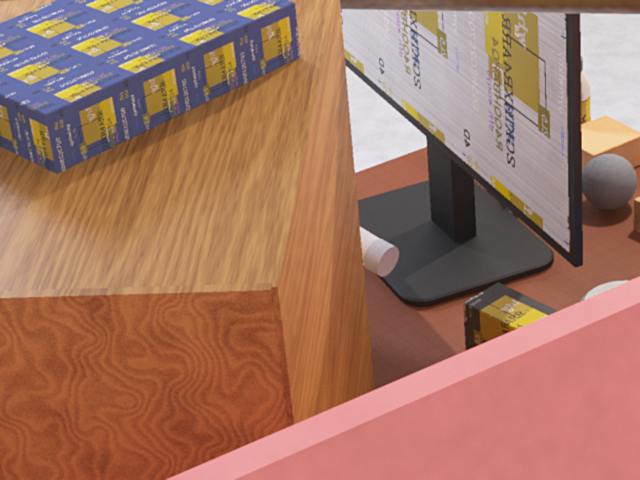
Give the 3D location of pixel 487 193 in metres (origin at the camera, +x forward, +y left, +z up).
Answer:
(1.793, -0.180, 0.050)

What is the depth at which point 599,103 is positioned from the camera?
3900 mm

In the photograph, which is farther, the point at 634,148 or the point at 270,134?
the point at 634,148

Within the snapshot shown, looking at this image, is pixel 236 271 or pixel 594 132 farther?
pixel 594 132

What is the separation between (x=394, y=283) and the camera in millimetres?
1654

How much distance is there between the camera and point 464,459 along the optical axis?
0.874m

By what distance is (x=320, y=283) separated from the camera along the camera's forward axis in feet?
3.608

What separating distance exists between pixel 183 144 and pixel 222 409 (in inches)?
7.81

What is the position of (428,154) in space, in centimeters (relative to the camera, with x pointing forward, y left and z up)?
(171.2, -11.2, 8.8)

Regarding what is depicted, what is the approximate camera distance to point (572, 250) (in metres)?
1.437

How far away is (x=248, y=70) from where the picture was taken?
113.0 centimetres

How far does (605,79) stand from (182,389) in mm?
3195

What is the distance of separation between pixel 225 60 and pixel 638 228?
72.6cm

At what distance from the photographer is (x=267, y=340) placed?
91.9cm

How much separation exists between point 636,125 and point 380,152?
58.6 cm

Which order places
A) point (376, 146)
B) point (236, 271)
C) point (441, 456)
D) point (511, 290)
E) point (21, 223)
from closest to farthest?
point (441, 456), point (236, 271), point (21, 223), point (511, 290), point (376, 146)

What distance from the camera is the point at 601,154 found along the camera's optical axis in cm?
179.7
